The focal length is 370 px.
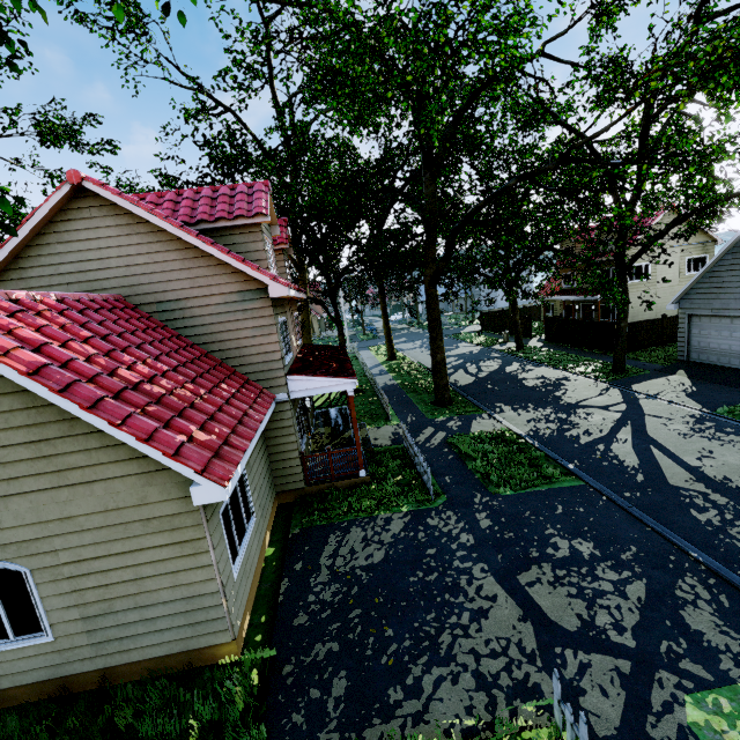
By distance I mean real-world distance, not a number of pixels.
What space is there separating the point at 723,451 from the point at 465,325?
43.3 m

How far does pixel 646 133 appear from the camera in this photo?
16000 millimetres

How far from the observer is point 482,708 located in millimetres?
5188

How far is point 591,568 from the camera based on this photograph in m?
7.45

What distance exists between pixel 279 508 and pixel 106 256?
27.5 ft

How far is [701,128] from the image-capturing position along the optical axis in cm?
1288

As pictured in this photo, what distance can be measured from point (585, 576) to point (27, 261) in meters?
14.7

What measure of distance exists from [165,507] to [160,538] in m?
0.55

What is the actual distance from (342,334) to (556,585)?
1768 centimetres

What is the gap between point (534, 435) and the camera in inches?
559

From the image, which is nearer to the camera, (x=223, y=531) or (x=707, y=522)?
(x=223, y=531)

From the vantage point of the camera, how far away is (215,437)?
6.53m

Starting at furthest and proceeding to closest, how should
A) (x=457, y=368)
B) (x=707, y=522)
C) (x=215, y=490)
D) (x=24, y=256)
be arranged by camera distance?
1. (x=457, y=368)
2. (x=24, y=256)
3. (x=707, y=522)
4. (x=215, y=490)

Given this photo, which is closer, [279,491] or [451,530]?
[451,530]

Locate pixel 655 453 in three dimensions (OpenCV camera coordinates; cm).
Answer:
(897, 264, 1165)

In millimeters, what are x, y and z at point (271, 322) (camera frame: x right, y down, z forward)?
(-2747, -1333, 10281)

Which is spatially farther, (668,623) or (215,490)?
(668,623)

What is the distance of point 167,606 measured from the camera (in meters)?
6.07

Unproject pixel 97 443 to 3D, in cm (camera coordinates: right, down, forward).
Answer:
(-404, 109, 548)

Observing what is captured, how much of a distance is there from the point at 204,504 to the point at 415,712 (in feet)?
14.0

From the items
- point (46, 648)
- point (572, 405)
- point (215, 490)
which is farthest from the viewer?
point (572, 405)

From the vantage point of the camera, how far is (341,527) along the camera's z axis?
9.62 meters

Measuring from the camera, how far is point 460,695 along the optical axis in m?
5.38
